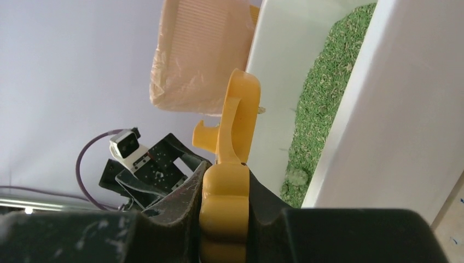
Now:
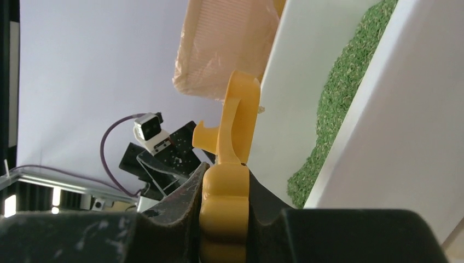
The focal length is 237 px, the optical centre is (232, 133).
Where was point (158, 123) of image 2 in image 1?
[135, 139]
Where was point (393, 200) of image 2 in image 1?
hidden
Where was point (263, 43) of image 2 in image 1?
[239, 57]
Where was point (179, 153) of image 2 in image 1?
[159, 167]
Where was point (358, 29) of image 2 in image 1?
[326, 42]
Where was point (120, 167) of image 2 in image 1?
[100, 185]
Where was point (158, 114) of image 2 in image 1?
[135, 129]
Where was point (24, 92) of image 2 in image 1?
out of view
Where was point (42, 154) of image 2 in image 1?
[11, 174]
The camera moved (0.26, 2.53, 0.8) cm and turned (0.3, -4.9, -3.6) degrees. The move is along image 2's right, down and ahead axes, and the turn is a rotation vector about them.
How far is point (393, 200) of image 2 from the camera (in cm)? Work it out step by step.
Same point in image 1: hidden, so can't triangulate
Depth by eye ≈ 15.5 cm
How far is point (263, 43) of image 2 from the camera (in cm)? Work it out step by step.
Same point in image 1: (239, 57)
Lens distortion: small
Without the rotation = (239, 57) rotated by (-0.3, 4.9, 3.6) degrees = (264, 59)
Parallax in y = 59 - 43 = 16 px
Pixels from centre = 59 - 133 = -74 px
Depth = (focal length × move down - pixels from centre × move ahead) / parallax = (237 × 2.53 - (-74) × 0.8) / 16 = (599.61 - (-59.2)) / 16 = 658.81 / 16 = 41.2 cm
